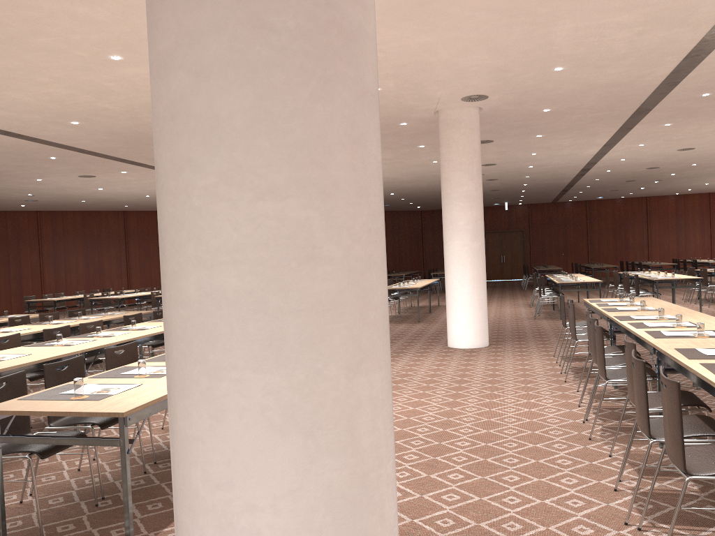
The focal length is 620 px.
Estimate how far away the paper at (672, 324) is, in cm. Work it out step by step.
Endpoints: (644, 324), (695, 324)
True size ~ 47.5 cm
Size in the image = 695 - 644 = 51 px
Distance = focal length * true size / size in the image = 620 * 47.5 / 51 = 577.5 cm
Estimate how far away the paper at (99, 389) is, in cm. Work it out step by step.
Endpoints: (60, 392), (139, 384)
True size ~ 51.2 cm
Size in the image = sqrt((139 - 60)**2 + (392 - 384)**2) = 79 px
Distance = focal length * true size / size in the image = 620 * 51.2 / 79 = 401.8 cm
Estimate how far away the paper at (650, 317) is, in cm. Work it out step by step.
Endpoints: (630, 317), (675, 317)
True size ~ 46.5 cm
Size in the image = 675 - 630 = 45 px
Distance = focal length * true size / size in the image = 620 * 46.5 / 45 = 640.7 cm
